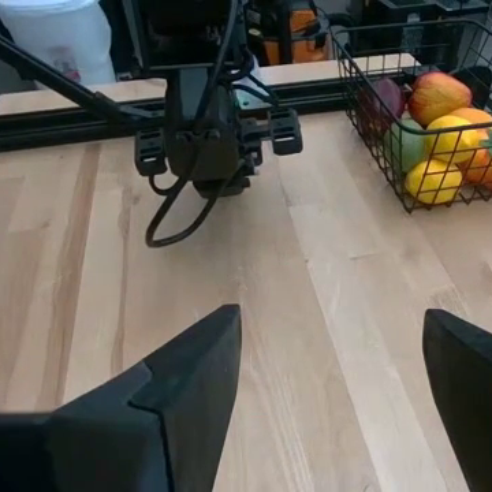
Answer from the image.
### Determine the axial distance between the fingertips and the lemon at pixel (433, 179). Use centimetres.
40.6 cm forward.

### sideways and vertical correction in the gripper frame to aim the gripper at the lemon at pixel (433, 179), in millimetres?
148 mm to the right, then 48 mm down.

